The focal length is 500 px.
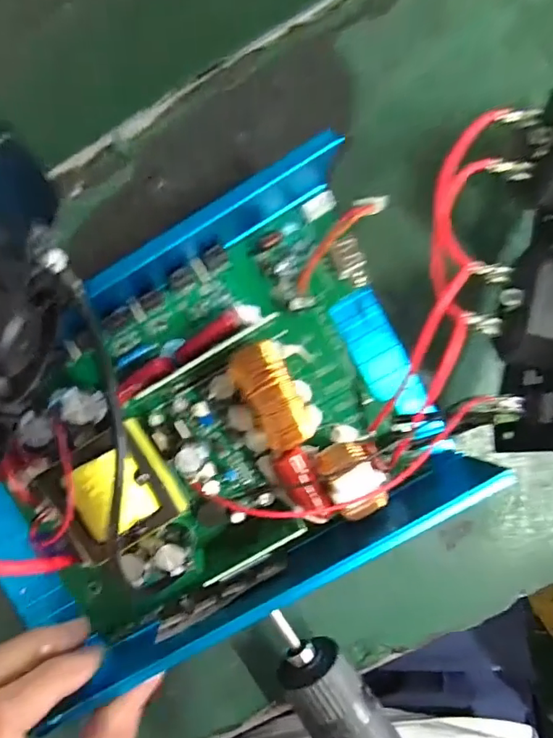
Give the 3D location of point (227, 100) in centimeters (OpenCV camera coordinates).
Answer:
(-2.4, -11.5, 24.2)

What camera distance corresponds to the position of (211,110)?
241mm

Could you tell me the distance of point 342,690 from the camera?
0.197 meters

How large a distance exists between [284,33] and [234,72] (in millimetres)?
25

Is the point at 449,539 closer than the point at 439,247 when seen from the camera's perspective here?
No

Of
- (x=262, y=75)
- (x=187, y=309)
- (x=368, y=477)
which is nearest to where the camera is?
(x=368, y=477)

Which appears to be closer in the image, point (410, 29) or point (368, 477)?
point (368, 477)

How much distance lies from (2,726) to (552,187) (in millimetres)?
264

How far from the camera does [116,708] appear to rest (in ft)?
0.570

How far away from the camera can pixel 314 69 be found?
9.55 inches

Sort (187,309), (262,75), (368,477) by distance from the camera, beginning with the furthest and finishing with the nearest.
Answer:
(262,75)
(187,309)
(368,477)

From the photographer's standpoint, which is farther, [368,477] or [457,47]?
[457,47]

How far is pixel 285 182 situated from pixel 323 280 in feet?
0.134

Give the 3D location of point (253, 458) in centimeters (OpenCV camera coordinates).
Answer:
(-1.1, 4.1, 21.7)

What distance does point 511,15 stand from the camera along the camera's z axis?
0.832 feet

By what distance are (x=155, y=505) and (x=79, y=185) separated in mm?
150

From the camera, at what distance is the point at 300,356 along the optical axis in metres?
0.219

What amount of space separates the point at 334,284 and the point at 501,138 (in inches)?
2.84

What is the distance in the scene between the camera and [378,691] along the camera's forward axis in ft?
1.233

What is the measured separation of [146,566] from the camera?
0.185 m

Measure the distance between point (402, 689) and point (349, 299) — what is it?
332mm

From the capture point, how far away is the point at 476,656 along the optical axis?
39.1 cm

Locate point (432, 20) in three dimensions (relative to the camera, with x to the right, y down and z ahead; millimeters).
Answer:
(63, -143, 251)
